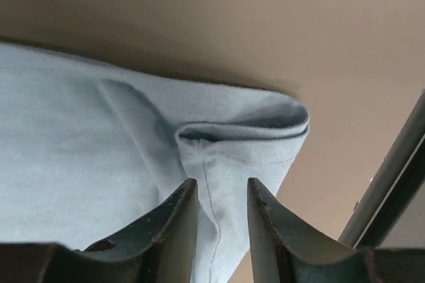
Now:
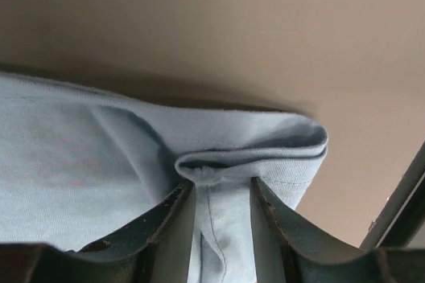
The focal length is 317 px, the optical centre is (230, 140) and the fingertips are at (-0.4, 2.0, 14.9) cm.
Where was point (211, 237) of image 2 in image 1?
[209, 209]
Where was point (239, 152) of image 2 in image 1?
[231, 127]
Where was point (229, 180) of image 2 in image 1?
[223, 154]
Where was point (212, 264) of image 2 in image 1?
[206, 232]
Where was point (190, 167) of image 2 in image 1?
[188, 138]
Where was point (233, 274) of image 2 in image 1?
[226, 243]
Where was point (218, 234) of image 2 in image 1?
[215, 206]
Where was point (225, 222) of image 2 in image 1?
[220, 195]
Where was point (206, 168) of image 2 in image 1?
[203, 140]
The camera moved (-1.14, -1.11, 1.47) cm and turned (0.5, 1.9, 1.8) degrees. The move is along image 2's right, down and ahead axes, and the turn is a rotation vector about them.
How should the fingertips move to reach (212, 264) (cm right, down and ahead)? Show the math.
Match in image 1: (206, 232)
Lens distortion: small
Without the rotation = (206, 232) rotated by (-0.5, -1.9, -1.8) degrees = (198, 236)
Disparity in y = 236 - 264 = -28 px
Pixels from centre = 236 - 140 = 96 px
Depth = (focal length * move down - pixels from centre * move ahead) / disparity = (317 * (-1.11) - 96 * 1.47) / (-28) = (-351.87 - 141.12) / (-28) = -492.99 / (-28) = 17.6 cm
Right of the camera = (x - centre x) * depth / focal length = (212 - 230) * 17.6 / 317 = -1.0 cm
Down from the camera = (y - centre y) * depth / focal length = (264 - 140) * 17.6 / 317 = 6.9 cm
Offset = (right, down, depth) - fingertips = (-1.0, 6.9, 17.6) - (-0.4, 2.0, 14.9) = (-0.6, 4.9, 2.7) cm
Between the fingers? no
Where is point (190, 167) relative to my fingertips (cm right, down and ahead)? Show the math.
Match in image 1: (188, 138)
Lens distortion: small
Without the rotation = (188, 138) rotated by (-0.5, -1.9, -1.8) degrees = (177, 142)
Disparity in y = 142 - 167 = -25 px
Pixels from centre = 142 - 140 = 2 px
Depth = (focal length * move down - pixels from centre * move ahead) / disparity = (317 * (-1.11) - 2 * 1.47) / (-25) = (-351.87 - 2.94) / (-25) = -354.81 / (-25) = 14.2 cm
Right of the camera = (x - centre x) * depth / focal length = (190 - 230) * 14.2 / 317 = -1.8 cm
Down from the camera = (y - centre y) * depth / focal length = (167 - 140) * 14.2 / 317 = 1.2 cm
Offset = (right, down, depth) - fingertips = (-1.8, 1.2, 14.2) - (-0.4, 2.0, 14.9) = (-1.4, -0.8, -0.7) cm
Between the fingers? maybe
